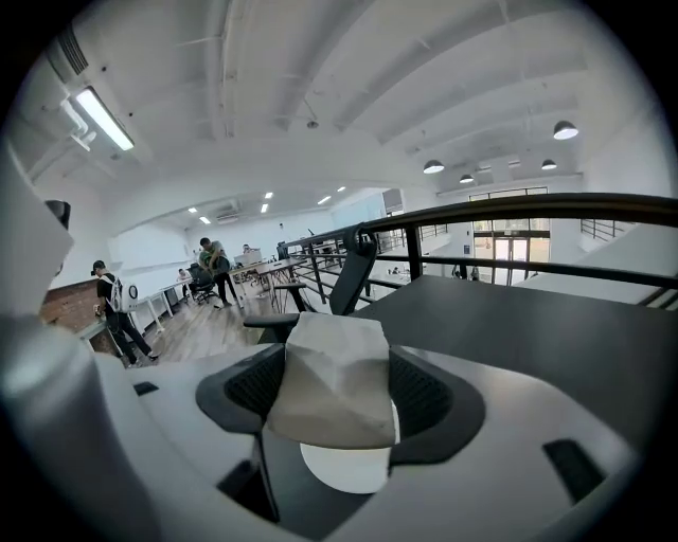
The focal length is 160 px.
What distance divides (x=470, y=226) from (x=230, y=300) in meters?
9.916

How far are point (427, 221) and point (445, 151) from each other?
646.0cm

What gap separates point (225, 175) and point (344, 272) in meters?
3.412

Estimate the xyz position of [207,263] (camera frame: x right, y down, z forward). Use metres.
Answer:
(-2.972, -0.160, 3.071)

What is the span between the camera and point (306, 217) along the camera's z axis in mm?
6671

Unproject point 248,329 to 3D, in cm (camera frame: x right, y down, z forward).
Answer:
(-126.7, 85.1, 203.7)

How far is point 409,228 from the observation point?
0.750 meters

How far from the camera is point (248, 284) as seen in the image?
5065mm

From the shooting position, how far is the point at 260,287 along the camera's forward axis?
4.343 meters

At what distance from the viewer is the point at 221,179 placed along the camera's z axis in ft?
8.467

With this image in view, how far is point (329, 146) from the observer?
139.01 inches

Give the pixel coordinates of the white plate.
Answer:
(341, 468)

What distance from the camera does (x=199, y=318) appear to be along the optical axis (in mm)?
2732

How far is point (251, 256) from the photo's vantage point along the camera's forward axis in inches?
133.14

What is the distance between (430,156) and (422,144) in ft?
2.932

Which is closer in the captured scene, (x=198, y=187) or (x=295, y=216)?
(x=198, y=187)

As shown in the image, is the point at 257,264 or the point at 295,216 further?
the point at 295,216

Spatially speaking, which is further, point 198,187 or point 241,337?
point 198,187
